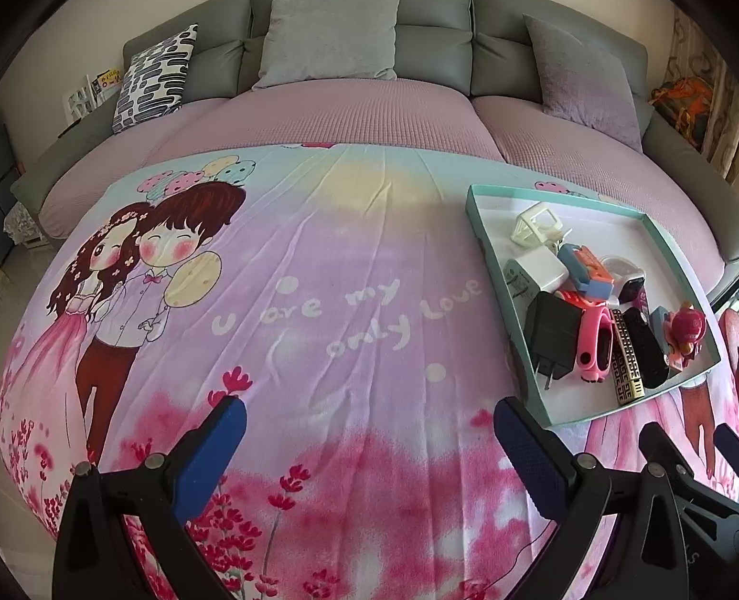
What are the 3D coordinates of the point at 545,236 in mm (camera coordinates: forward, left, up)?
(231, -161, 60)

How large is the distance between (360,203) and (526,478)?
10.83 inches

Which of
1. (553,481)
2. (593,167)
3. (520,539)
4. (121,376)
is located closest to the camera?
(553,481)

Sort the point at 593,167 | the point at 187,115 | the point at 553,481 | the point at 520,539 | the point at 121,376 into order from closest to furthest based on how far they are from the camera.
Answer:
the point at 553,481 → the point at 520,539 → the point at 121,376 → the point at 593,167 → the point at 187,115

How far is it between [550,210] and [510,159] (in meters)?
0.270

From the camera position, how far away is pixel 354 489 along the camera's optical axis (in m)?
0.144

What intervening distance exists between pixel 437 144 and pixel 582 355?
1.262 feet

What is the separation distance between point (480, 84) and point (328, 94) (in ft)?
1.740

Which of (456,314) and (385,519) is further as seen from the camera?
(456,314)

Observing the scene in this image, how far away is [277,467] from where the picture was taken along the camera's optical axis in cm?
15.1

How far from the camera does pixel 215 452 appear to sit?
0.077 meters

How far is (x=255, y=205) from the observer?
0.292 metres

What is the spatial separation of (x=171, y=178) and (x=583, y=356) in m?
0.536

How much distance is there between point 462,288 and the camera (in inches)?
9.05

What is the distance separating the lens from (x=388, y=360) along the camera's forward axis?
7.74 inches

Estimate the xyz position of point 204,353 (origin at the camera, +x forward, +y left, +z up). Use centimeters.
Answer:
(19.6, 12.6, -3.9)

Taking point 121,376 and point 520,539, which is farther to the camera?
point 121,376

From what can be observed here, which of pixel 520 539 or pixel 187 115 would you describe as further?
pixel 187 115

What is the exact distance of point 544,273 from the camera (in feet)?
0.663

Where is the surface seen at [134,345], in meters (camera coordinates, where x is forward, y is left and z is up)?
(0.197, 0.209, -0.037)

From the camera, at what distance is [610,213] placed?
27.3cm

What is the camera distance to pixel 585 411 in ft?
0.538

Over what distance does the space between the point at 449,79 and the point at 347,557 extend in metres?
1.055
